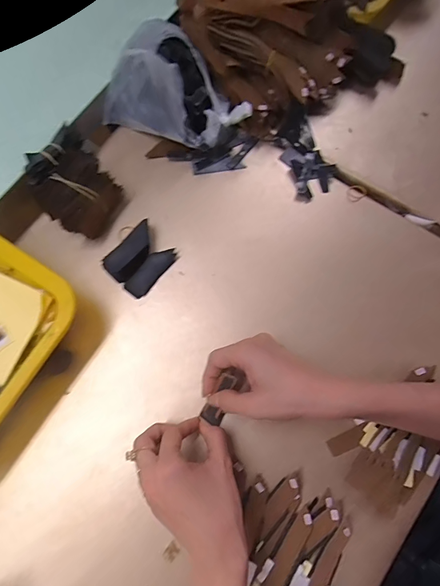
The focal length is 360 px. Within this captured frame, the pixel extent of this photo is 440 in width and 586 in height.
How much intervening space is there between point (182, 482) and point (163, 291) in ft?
0.659

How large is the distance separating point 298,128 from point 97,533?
49.7 cm

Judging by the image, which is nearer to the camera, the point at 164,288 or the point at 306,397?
the point at 306,397

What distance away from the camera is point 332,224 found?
42.6 cm

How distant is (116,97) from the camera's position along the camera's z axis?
44.7cm

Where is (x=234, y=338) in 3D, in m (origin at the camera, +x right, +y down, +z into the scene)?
(0.016, 0.051, 0.405)

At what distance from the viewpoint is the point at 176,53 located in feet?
1.272

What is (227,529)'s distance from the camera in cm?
29.0

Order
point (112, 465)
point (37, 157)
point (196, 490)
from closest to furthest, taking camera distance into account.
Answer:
point (196, 490), point (112, 465), point (37, 157)

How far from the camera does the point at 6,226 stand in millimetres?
424

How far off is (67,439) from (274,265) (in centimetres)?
29.2

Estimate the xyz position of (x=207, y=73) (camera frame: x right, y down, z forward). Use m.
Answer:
(-0.014, -0.252, 0.417)

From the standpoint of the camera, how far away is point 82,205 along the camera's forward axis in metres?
0.390

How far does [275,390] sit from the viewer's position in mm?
306

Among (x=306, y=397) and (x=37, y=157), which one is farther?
(x=37, y=157)

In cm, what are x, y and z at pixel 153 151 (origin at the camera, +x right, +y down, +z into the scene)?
(-8.4, -17.9, 45.8)

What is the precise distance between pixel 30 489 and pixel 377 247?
45.1cm

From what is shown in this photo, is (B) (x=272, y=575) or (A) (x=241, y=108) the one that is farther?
(A) (x=241, y=108)

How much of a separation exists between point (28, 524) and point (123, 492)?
3.85 inches

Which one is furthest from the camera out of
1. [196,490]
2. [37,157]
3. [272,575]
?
[37,157]

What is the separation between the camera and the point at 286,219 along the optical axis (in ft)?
1.421

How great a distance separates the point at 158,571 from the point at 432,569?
0.290m

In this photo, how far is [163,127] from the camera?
17.23 inches
